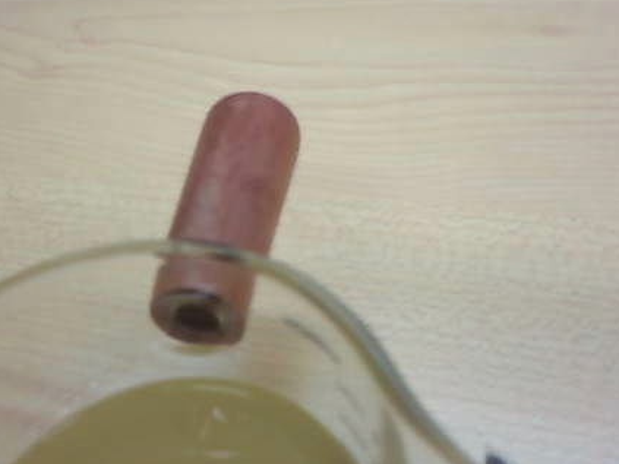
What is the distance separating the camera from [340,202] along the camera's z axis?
0.543 ft

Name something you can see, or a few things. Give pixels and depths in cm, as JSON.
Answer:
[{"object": "reddish-brown handle", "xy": [229, 217], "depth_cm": 10.5}]

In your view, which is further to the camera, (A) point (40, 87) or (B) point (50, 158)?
(A) point (40, 87)

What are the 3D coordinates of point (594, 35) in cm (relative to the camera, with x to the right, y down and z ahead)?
(9.1, -6.2, 21.4)

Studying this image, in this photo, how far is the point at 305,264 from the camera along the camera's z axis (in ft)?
0.497

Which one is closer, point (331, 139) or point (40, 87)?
point (331, 139)

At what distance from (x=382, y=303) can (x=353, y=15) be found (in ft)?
0.428

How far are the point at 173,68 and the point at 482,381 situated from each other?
0.144 metres

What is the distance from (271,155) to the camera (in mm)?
114

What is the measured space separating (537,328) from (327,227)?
0.170ft

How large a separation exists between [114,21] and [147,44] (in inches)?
0.99

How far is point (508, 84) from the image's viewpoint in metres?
0.198

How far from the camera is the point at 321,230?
159mm

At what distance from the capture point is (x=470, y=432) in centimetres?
12.1

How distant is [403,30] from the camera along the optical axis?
226 millimetres

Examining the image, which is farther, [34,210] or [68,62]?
[68,62]

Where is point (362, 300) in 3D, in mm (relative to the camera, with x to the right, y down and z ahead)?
(11, 15, 143)

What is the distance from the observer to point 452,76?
0.203 m
